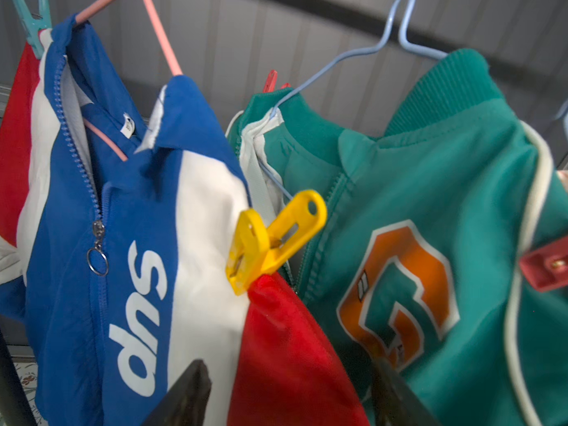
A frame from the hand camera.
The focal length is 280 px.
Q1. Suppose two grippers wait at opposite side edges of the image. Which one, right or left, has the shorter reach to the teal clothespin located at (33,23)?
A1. Left.

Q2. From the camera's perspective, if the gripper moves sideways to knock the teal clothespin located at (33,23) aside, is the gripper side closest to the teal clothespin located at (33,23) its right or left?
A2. Left.

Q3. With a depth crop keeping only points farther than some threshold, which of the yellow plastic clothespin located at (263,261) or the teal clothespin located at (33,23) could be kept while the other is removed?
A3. The teal clothespin.

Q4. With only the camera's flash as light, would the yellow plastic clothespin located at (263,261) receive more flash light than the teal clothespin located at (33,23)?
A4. Yes.

